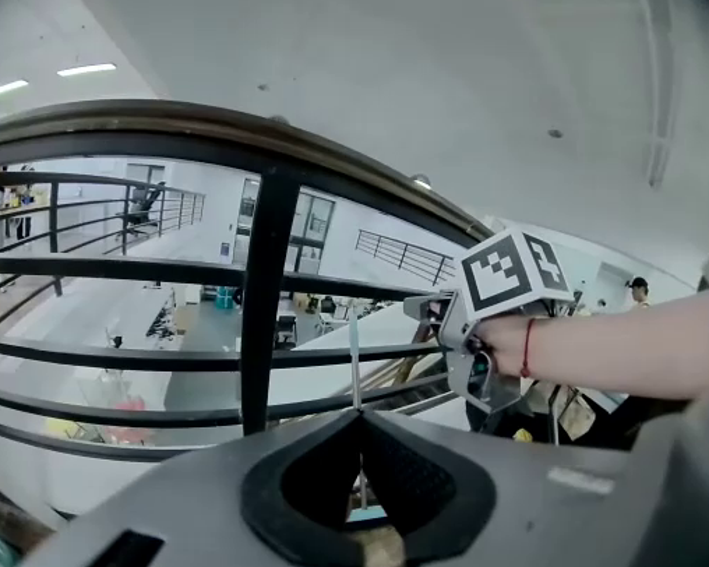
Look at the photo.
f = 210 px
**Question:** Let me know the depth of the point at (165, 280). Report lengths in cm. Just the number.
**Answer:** 26.0

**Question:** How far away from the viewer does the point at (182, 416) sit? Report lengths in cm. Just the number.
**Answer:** 34.4

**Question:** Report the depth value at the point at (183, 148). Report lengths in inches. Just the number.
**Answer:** 8.3

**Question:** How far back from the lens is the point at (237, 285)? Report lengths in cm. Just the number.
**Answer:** 31.7

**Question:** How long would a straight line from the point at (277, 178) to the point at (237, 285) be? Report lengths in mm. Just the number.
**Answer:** 177

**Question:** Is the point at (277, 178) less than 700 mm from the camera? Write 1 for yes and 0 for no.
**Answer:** 1

